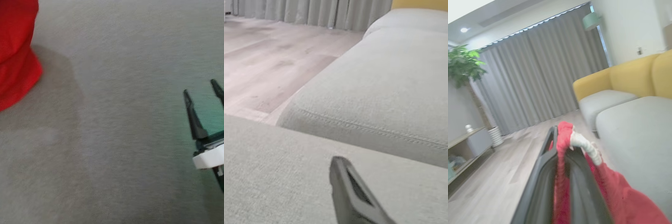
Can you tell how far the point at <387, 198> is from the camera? Approx. 10.4 inches.
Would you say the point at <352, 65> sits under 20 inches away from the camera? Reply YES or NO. NO.
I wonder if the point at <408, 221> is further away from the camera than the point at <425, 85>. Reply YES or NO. NO.
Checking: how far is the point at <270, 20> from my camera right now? Approx. 144.3 inches.
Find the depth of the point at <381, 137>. Approx. 19.9 inches.
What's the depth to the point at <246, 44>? Approx. 94.4 inches.
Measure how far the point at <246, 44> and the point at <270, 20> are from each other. Approx. 54.6 inches.
